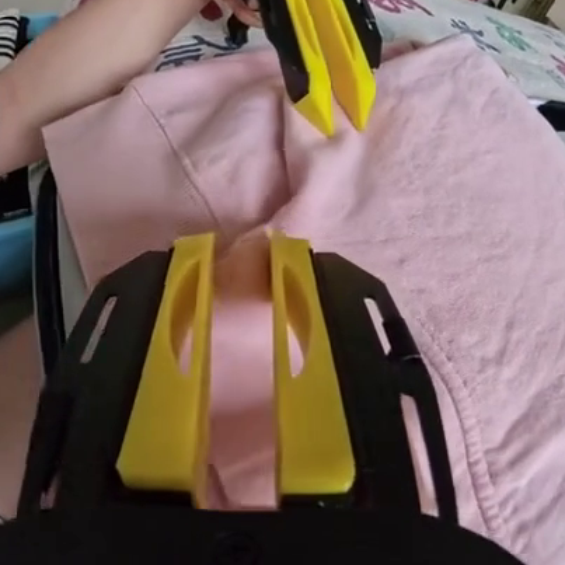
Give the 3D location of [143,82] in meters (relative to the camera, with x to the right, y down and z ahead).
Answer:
(-0.097, -0.141, 0.246)

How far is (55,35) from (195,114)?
0.476 ft

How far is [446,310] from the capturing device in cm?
21.2

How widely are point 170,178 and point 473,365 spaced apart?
7.74 inches

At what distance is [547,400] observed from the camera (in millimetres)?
203

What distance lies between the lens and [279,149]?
237 millimetres

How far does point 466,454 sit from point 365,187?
0.527ft

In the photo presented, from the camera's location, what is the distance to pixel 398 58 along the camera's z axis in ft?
1.057

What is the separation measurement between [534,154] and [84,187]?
1.166 feet

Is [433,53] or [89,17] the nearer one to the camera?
[89,17]

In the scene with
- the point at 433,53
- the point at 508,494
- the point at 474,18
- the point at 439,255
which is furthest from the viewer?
the point at 474,18

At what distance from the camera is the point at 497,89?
32.8cm

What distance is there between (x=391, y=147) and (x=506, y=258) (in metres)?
0.106

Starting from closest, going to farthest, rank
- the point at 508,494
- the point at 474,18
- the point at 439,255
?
the point at 508,494 → the point at 439,255 → the point at 474,18

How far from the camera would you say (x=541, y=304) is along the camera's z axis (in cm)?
23.2

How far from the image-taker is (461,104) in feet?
0.992

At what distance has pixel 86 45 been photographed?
0.796ft

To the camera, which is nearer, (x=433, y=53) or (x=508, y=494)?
(x=508, y=494)

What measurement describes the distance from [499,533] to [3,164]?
425 mm

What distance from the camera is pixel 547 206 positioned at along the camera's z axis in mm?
278

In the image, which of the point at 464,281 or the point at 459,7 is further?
the point at 459,7

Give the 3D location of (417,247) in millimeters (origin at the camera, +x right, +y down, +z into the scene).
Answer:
(79, -20, 225)

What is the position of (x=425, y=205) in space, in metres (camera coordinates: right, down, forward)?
(0.091, -0.048, 0.241)
